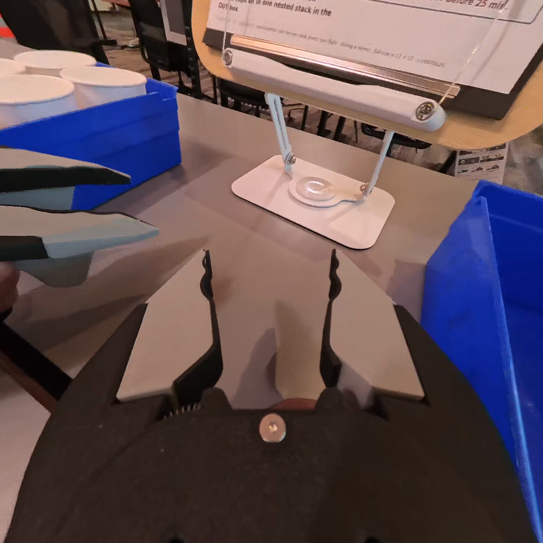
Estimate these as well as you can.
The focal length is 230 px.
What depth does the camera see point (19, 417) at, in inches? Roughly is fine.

6 inches from the camera.

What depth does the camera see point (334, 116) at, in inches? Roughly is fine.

114 inches from the camera.

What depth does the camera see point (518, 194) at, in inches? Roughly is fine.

8 inches from the camera.

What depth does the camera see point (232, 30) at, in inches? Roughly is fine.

9 inches from the camera.

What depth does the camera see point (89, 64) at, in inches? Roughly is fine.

12 inches from the camera.

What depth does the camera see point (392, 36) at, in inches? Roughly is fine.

7 inches from the camera.

